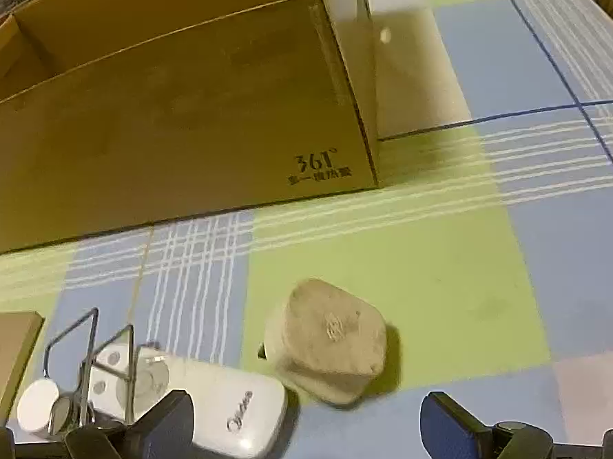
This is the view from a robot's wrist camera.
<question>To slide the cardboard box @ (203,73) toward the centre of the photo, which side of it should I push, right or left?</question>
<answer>Left</answer>
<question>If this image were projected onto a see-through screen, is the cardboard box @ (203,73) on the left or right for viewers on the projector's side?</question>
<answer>Left</answer>
